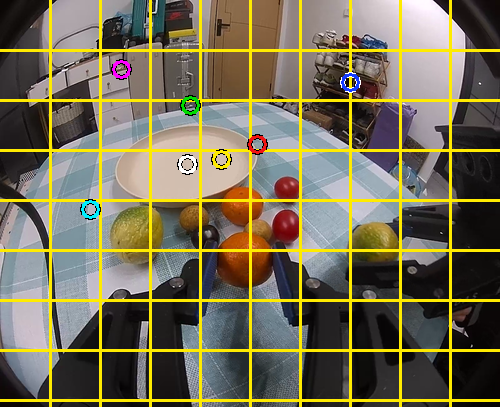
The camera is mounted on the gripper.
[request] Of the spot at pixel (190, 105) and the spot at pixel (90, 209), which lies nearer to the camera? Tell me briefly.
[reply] The spot at pixel (90, 209), by the look of it.
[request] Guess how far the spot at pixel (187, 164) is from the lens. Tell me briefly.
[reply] 27.0 cm from the camera.
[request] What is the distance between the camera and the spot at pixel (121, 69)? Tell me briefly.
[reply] Close to 103.9 cm.
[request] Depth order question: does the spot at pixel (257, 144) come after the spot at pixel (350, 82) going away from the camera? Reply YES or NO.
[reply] NO
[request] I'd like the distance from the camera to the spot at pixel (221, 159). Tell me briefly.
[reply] 28.5 cm or so.
